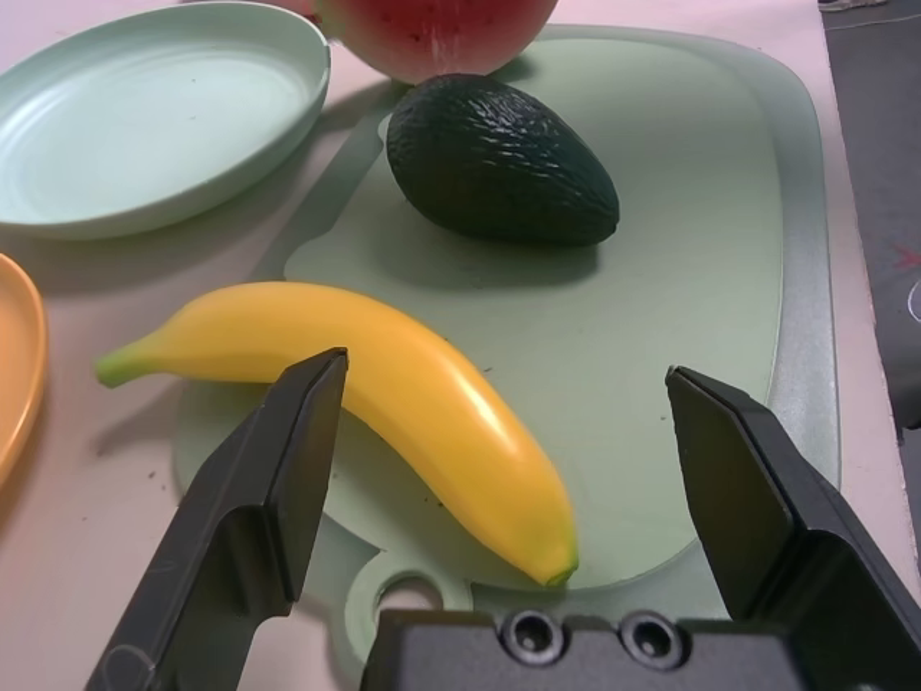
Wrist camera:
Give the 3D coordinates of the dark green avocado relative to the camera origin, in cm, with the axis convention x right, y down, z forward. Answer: (0.9, -7.0, 21.1)
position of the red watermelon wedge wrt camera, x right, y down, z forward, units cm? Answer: (-2.5, -15.8, 28.8)
